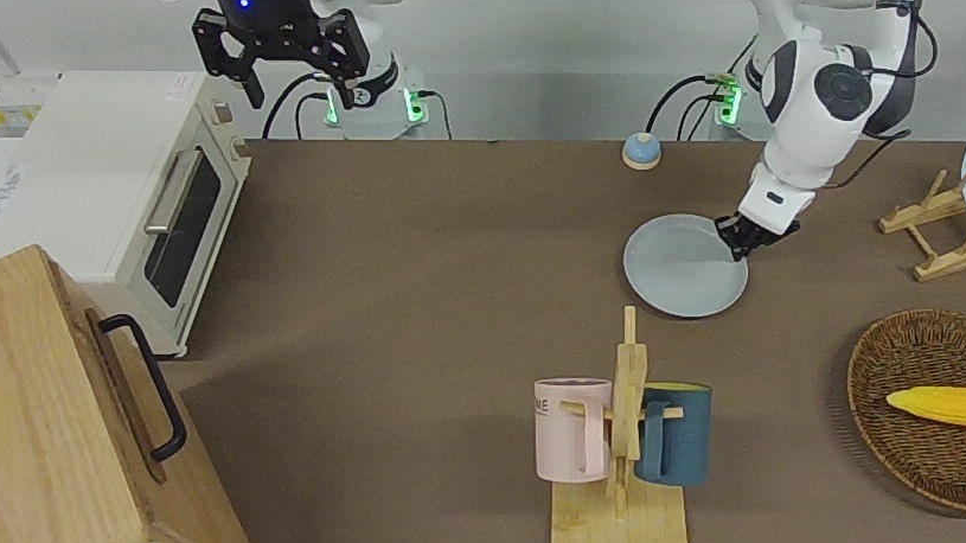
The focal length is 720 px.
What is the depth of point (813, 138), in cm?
82.5
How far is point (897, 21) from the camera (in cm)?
87.6
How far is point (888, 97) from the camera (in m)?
0.88
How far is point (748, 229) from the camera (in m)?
1.02
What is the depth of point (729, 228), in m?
1.02
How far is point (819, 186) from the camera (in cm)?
89.8
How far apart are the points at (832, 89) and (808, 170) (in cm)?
10.5
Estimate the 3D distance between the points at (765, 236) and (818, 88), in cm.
27.9
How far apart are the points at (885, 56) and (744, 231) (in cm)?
28.7
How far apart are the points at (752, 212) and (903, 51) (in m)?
0.27
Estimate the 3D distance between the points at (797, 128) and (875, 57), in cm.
15.4
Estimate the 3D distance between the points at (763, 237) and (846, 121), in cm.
26.8
